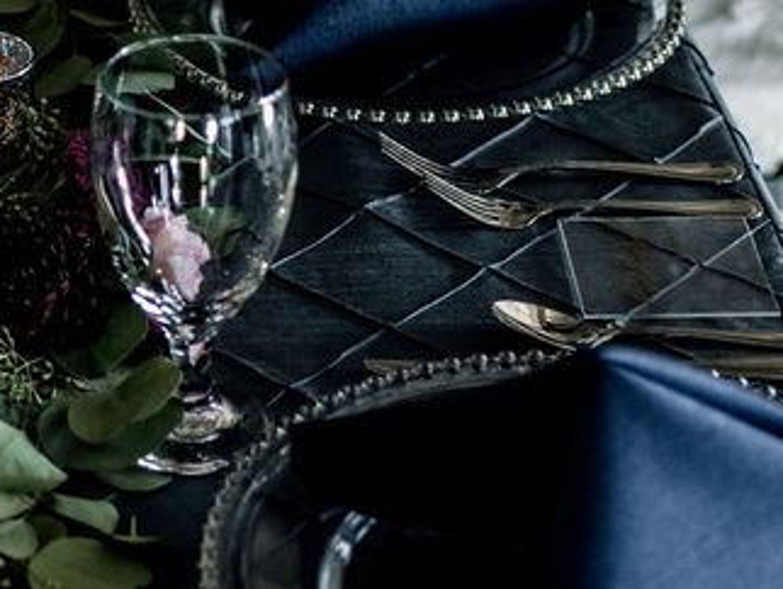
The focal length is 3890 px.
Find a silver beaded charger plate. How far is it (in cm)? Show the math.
Position in the image: (426, 79)
Edges: (132, 15), (667, 57)
Span in pixels = sqrt((667 - 132)^2 + (57 - 15)^2) = 537 px
True span ≈ 30.4 cm
Distance from the camera = focal length * true span / span in pixels = 3890 * 30.4 / 537 = 220.2 cm
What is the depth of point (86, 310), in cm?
192.6
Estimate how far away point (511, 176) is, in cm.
208.9
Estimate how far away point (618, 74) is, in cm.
216.4
